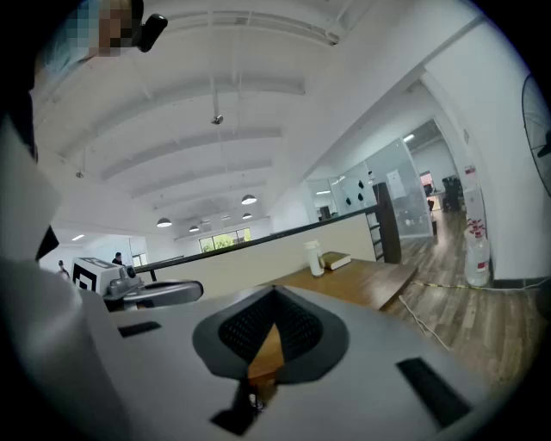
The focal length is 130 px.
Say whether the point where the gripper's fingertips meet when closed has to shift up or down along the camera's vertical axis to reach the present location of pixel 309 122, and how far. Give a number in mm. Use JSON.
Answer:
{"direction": "up", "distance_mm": 2026}

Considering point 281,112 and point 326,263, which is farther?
point 281,112

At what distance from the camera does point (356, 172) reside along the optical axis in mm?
3553

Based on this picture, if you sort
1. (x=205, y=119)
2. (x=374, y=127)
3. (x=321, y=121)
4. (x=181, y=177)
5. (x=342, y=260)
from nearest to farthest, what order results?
(x=342, y=260) → (x=321, y=121) → (x=205, y=119) → (x=374, y=127) → (x=181, y=177)

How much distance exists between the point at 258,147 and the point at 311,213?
259.2 centimetres

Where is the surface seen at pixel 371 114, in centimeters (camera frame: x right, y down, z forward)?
(122.9, -139.3, 119.1)

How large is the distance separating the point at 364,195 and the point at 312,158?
2243 mm

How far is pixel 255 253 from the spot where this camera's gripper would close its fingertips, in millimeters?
739

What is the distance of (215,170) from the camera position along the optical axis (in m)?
3.951

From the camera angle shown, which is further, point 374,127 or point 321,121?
point 374,127

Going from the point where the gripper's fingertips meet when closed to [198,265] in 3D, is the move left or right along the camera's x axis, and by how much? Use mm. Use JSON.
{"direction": "left", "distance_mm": 490}

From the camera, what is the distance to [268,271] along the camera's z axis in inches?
32.25

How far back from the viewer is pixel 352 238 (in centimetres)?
103.1

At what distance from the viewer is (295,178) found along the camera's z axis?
334.7 centimetres

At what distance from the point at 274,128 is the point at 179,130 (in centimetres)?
239.5

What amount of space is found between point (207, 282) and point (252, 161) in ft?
14.555

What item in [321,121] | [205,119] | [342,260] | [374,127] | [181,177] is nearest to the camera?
[342,260]

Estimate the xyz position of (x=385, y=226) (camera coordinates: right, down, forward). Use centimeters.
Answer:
(131.4, 7.4, 132.1)

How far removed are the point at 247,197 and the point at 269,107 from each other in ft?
8.701

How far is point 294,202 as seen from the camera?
4.311 meters

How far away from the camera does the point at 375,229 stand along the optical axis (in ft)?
4.172

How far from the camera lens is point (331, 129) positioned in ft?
5.802

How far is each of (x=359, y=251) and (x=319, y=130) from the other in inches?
85.13

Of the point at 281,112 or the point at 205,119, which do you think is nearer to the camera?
the point at 205,119

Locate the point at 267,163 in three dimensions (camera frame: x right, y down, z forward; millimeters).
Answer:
(-390, -2134, 4545)

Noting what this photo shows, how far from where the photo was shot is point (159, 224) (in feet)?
10.881

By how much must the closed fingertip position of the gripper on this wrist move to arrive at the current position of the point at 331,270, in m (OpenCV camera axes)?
(0.318, 0.230, 0.583)
